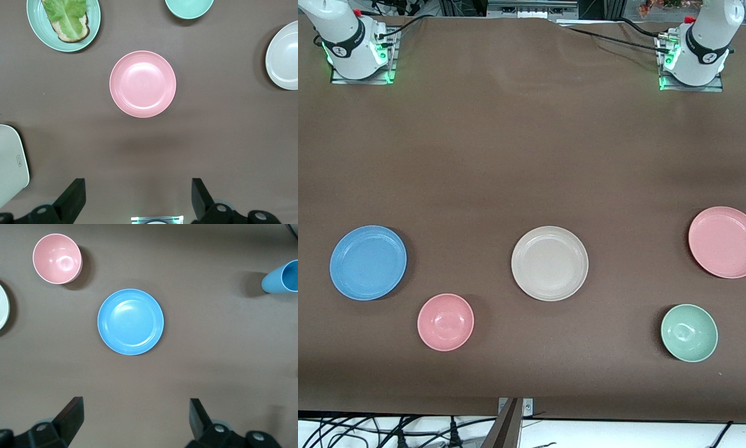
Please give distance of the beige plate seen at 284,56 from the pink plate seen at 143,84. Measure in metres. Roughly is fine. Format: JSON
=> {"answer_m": 0.43}
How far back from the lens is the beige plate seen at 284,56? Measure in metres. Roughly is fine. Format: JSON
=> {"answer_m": 0.54}
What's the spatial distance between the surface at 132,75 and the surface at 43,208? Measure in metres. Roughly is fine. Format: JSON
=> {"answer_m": 0.48}
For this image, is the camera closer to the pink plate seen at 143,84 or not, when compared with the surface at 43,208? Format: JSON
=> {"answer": false}
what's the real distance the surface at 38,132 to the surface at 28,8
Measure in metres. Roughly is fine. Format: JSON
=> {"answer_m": 0.36}
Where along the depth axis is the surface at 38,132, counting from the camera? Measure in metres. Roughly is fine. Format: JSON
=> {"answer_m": 0.59}
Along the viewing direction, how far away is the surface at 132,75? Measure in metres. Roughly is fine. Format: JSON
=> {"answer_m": 0.55}
